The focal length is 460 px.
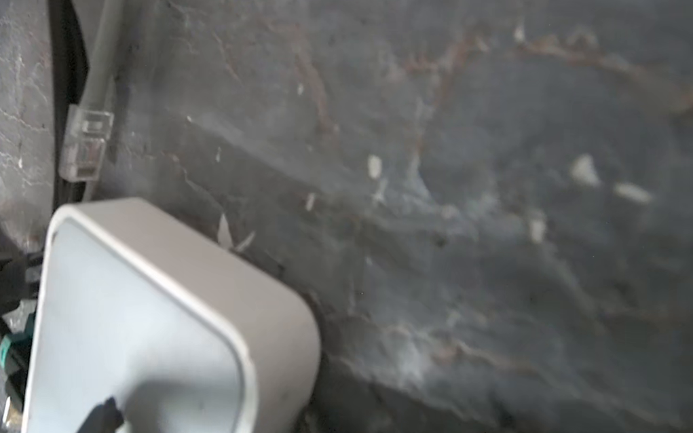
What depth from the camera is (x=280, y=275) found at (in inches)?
4.15

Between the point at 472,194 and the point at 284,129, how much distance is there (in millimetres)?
41

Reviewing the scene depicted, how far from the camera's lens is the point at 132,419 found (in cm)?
9.3

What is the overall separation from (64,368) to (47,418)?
0.02 metres

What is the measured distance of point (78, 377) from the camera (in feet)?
0.33

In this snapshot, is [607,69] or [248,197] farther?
[248,197]

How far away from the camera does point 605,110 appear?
77 mm

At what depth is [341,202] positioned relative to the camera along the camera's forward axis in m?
0.10

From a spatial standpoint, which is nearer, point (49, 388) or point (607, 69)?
point (607, 69)

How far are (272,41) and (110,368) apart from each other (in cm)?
7.9

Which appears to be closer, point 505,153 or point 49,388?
point 505,153

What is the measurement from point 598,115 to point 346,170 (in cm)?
4.0

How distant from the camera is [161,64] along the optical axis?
0.12m

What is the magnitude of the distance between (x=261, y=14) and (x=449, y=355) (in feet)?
0.25

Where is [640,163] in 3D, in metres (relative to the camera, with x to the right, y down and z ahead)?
(0.038, -0.007, 0.076)

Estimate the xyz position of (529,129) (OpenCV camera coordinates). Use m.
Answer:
(0.027, -0.013, 0.082)

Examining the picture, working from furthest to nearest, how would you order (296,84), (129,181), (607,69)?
(129,181) > (296,84) > (607,69)

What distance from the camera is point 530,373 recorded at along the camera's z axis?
84 millimetres

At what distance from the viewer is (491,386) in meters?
0.09

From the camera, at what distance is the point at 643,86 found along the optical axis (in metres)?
0.08

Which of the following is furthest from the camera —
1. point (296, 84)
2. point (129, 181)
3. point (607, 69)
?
point (129, 181)

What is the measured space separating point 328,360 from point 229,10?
0.08 metres

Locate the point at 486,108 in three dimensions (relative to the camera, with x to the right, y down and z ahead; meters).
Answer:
(0.021, -0.017, 0.084)
